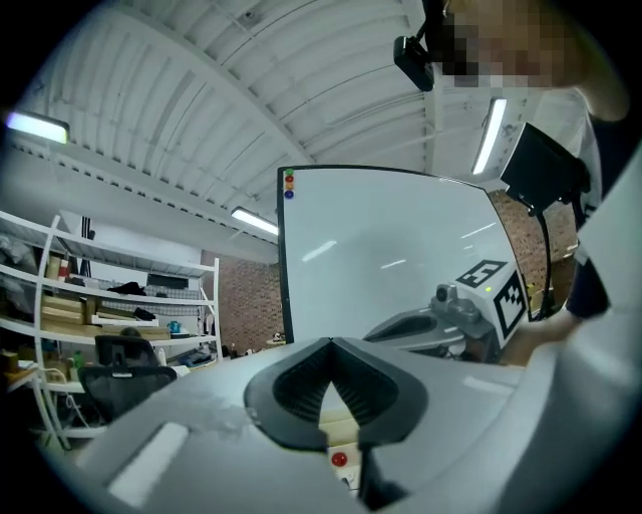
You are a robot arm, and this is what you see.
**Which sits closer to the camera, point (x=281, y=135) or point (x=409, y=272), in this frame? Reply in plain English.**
Closer: point (x=409, y=272)

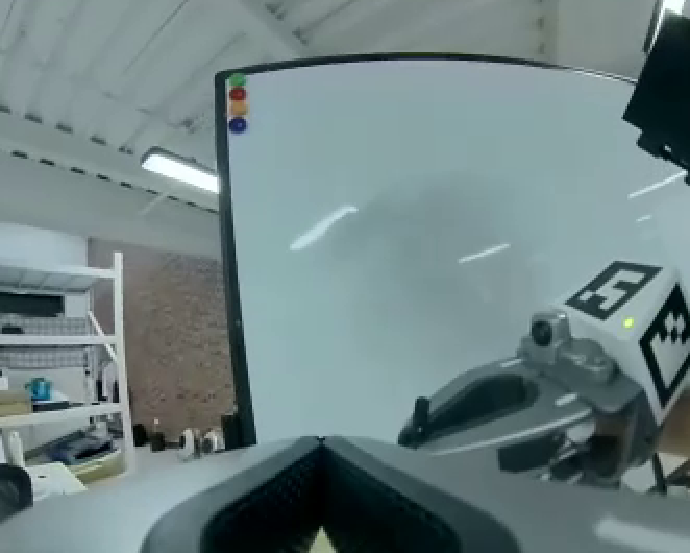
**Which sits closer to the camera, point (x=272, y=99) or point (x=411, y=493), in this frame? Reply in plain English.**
Closer: point (x=411, y=493)

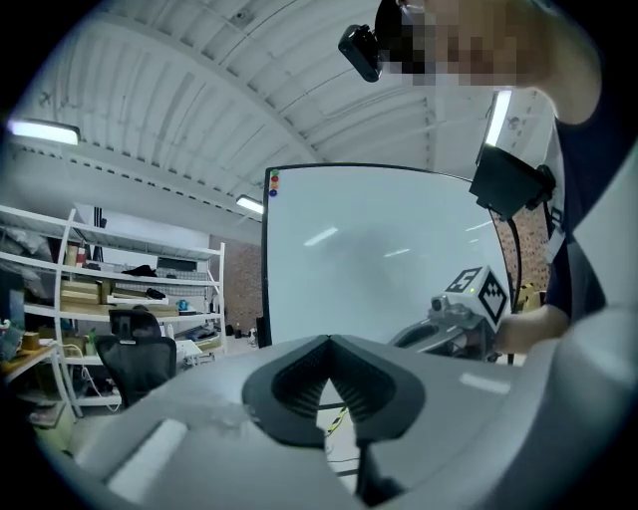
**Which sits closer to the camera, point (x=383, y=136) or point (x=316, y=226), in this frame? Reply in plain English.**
Closer: point (x=316, y=226)

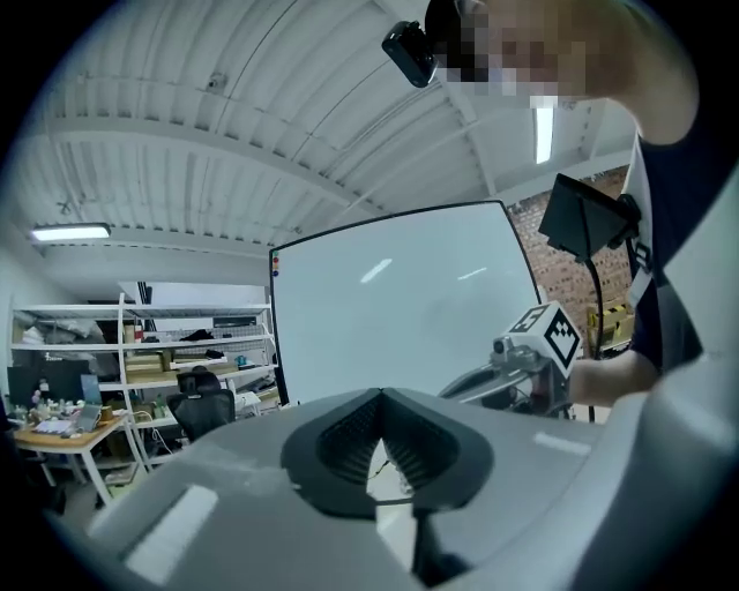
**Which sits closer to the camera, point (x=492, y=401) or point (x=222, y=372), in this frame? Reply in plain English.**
Closer: point (x=492, y=401)

